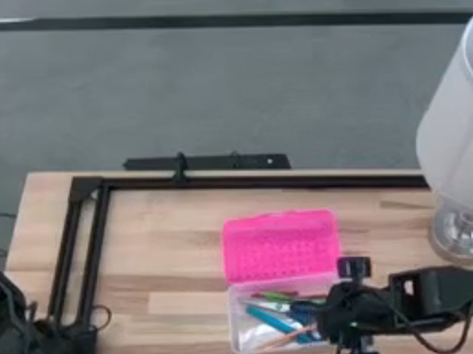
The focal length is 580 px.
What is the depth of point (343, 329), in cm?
83.2
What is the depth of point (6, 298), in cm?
68.5
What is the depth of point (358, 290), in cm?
73.8
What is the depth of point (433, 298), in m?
0.732
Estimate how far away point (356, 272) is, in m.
0.881
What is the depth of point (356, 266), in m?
0.882
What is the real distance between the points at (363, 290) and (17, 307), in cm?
40.9
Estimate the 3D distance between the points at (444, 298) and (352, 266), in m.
0.188
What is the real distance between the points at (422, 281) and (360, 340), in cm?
17.6
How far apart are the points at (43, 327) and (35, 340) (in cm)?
25.8
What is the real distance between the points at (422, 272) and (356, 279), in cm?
15.0
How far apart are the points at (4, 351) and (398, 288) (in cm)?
47.1
